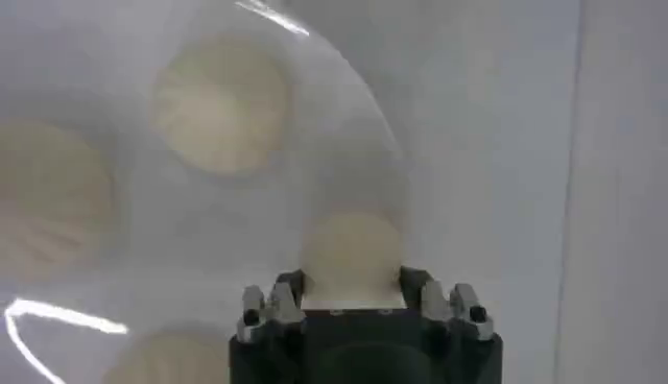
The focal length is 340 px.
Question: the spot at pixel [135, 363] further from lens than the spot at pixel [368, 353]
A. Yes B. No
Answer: A.

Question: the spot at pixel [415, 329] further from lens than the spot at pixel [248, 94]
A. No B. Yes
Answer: A.

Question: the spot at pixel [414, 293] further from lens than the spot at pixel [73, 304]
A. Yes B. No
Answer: B.

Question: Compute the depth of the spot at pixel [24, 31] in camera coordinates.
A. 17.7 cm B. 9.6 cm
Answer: A.

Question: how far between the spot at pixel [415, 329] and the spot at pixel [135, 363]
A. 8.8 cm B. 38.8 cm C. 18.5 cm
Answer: C.

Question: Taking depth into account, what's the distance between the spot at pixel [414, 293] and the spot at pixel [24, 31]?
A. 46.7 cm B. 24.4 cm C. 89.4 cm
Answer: B.

